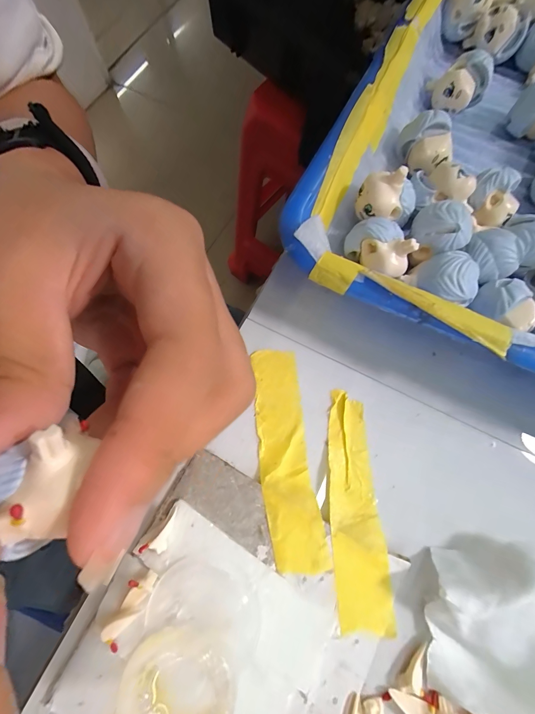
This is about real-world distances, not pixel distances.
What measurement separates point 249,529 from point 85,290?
0.098 metres

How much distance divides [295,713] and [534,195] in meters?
0.239

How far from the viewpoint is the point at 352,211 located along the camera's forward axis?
0.140 metres

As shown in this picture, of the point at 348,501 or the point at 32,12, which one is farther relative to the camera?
the point at 32,12

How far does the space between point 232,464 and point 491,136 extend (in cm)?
22.0

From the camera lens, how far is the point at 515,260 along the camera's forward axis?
126mm

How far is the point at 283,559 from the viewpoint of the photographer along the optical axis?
0.111 m

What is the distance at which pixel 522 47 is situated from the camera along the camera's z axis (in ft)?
0.580

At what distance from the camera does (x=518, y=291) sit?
11.7 cm

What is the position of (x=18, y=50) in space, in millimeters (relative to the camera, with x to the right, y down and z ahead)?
(-157, -193, 192)

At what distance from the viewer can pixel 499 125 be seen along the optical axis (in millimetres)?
174

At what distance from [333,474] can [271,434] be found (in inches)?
1.14

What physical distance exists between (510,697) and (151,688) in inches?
4.54

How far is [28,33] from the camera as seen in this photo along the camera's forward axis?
7.66 inches

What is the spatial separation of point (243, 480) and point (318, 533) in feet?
0.110

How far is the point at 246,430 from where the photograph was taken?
0.127 m

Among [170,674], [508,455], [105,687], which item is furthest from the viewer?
[508,455]

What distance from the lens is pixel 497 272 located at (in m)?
0.127

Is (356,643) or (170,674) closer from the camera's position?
(170,674)

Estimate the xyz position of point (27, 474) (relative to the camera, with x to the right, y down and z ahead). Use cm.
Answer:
(-4.4, 2.2, 5.6)

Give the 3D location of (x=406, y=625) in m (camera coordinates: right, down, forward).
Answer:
(0.050, 0.096, 0.110)

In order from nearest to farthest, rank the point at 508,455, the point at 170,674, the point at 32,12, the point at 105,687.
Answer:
the point at 170,674 < the point at 105,687 < the point at 508,455 < the point at 32,12

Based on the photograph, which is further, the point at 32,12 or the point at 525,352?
the point at 32,12
